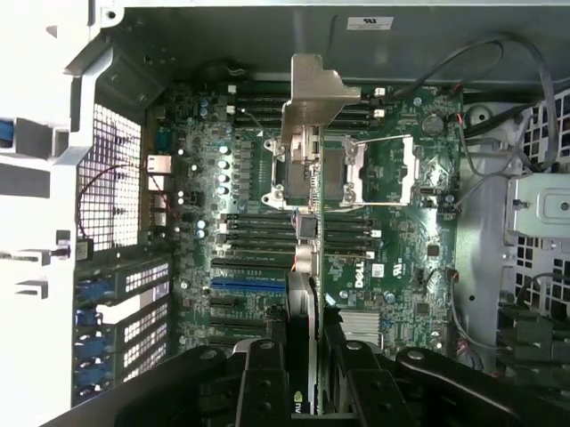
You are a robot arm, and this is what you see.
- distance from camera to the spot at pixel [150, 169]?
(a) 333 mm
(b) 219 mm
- (a)
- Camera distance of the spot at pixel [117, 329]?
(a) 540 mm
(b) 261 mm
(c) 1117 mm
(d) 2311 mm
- (b)
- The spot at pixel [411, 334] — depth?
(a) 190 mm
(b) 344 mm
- (b)
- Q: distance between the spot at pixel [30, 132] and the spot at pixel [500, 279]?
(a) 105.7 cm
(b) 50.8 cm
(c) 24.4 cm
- (b)
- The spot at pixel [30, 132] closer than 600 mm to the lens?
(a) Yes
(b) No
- (a)
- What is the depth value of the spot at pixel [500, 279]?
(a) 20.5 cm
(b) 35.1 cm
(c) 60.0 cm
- (b)
